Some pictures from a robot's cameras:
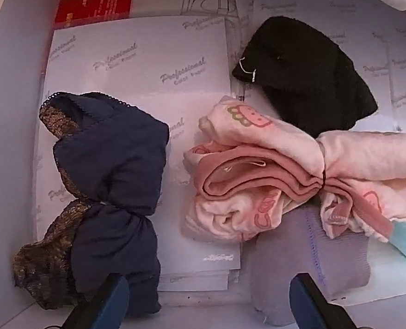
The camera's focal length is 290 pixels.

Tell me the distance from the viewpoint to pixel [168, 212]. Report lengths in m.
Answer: 0.178
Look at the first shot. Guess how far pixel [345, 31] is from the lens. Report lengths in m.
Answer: 0.203
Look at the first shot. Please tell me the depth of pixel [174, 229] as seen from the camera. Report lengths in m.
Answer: 0.178
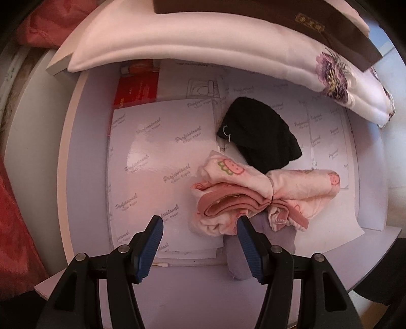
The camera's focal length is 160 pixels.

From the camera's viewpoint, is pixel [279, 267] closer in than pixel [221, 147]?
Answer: Yes
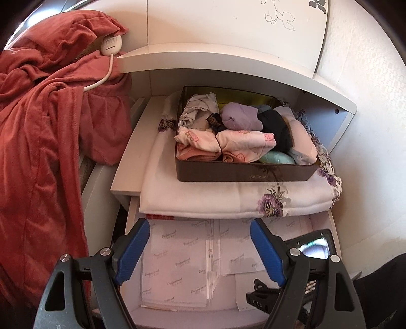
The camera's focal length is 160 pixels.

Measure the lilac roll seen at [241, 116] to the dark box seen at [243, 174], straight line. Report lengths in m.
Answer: 0.094
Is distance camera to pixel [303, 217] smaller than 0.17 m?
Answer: No
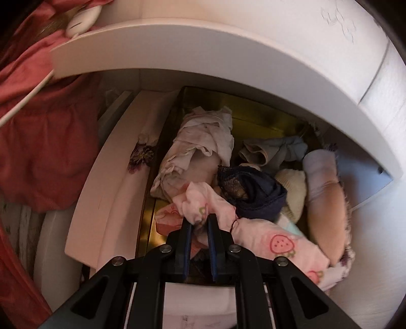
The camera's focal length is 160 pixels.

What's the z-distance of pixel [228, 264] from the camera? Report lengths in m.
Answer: 0.067
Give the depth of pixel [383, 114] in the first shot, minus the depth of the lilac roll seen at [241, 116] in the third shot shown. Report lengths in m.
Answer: -0.033
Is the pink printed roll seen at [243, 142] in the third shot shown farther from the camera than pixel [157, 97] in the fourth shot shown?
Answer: No
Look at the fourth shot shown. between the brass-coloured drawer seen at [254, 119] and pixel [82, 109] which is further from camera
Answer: brass-coloured drawer seen at [254, 119]
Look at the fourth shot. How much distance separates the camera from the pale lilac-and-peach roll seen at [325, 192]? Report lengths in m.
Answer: 0.163
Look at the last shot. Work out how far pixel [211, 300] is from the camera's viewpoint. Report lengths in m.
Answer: 0.137
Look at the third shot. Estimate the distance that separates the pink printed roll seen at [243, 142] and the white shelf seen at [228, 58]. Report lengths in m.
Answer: 0.140
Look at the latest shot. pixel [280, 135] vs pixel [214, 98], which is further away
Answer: pixel [280, 135]
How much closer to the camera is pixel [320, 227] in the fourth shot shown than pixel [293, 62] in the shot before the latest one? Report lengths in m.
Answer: 0.177
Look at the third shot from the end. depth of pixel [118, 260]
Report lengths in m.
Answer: 0.061
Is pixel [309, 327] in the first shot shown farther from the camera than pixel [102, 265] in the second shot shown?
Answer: Yes
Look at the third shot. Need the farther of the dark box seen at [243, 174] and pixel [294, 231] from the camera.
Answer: pixel [294, 231]
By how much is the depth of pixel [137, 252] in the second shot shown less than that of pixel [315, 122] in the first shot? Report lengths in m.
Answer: 0.111
